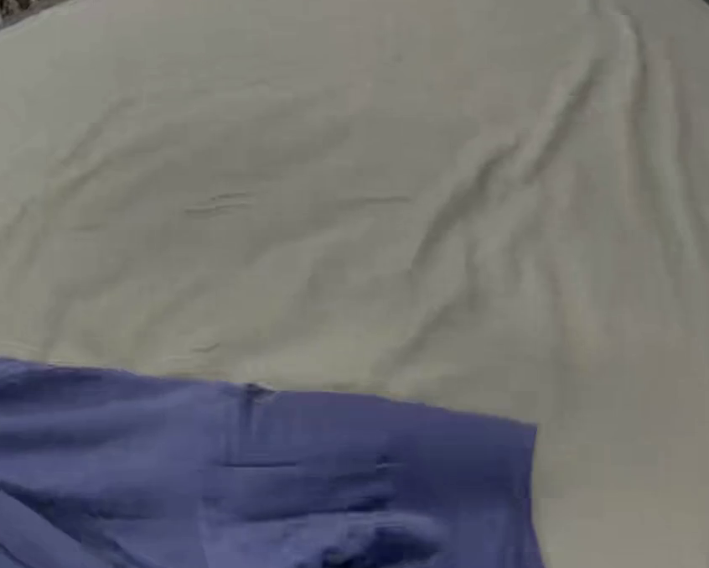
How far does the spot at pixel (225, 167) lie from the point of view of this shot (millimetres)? Looks like 408 mm.
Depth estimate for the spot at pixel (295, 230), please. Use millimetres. I'd estimate 346 mm.
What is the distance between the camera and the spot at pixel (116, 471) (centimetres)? Somewhere near 23.7 cm.
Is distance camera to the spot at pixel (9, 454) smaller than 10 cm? no
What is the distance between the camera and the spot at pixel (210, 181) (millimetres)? It's about 396 mm away.
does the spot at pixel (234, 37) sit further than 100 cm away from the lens no
